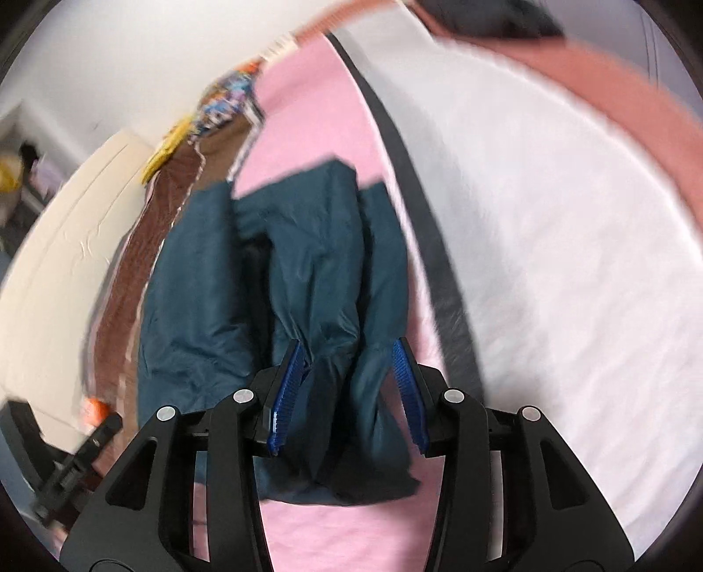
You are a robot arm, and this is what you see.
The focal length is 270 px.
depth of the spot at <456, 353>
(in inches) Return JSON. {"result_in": 8.1}
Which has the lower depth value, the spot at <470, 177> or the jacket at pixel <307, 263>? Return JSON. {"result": "jacket at pixel <307, 263>"}
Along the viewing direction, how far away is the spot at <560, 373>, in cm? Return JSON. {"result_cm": 15.5}
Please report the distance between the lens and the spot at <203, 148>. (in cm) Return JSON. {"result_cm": 93.5}
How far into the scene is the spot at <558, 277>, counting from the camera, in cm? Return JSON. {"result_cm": 18.4}
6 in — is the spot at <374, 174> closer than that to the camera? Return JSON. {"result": false}
